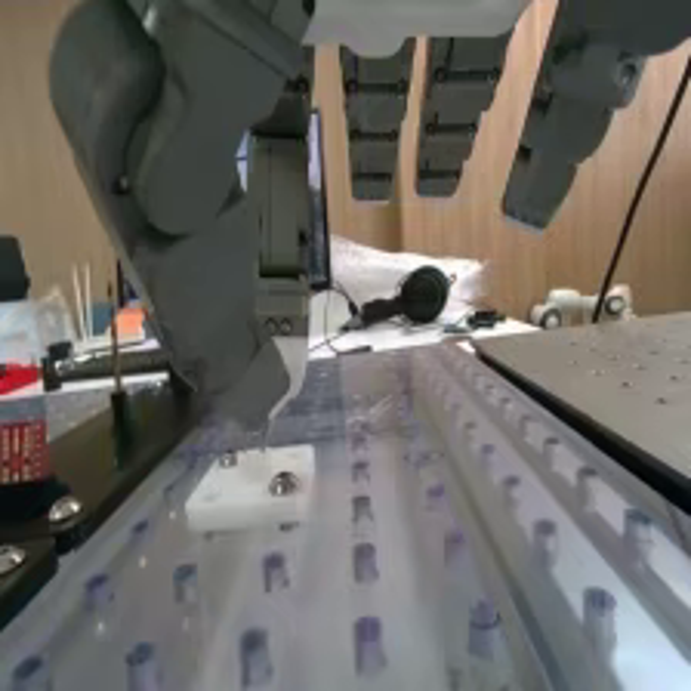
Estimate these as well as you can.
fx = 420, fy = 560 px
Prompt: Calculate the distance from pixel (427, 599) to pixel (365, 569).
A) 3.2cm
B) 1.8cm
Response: B)

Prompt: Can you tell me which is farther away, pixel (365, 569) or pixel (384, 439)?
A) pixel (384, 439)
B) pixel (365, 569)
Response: A)

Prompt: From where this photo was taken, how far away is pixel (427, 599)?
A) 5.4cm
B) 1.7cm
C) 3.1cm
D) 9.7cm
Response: D)

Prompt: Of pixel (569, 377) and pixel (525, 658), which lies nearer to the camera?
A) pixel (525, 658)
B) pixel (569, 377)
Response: A)

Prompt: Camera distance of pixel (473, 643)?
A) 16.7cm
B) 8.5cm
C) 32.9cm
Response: B)

